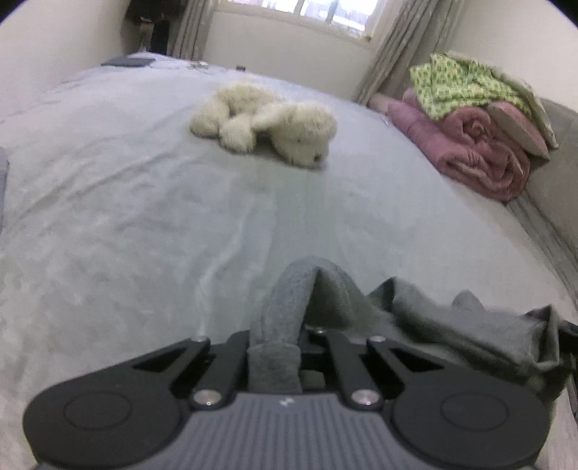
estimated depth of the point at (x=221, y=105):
47.0 centimeters.
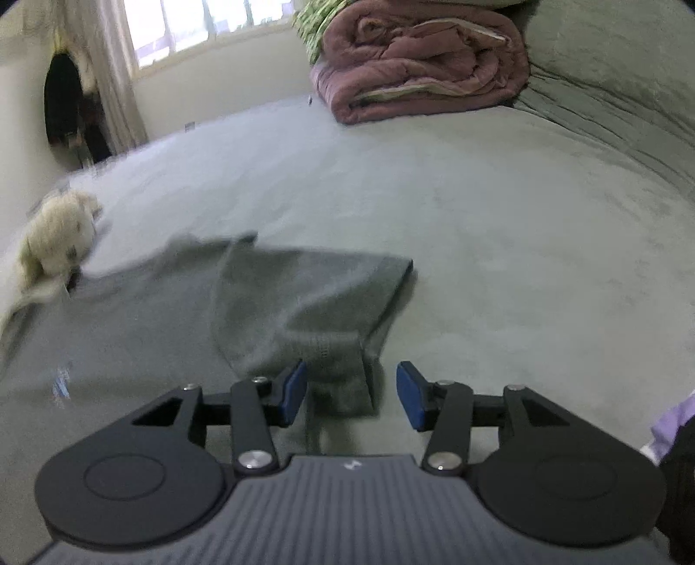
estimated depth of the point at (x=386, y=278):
23.9 centimeters.
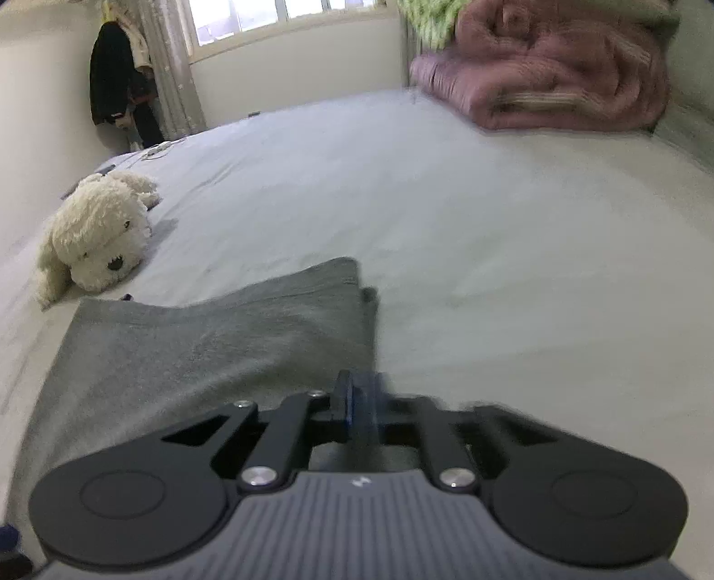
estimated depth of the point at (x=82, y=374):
17.3 centimeters.
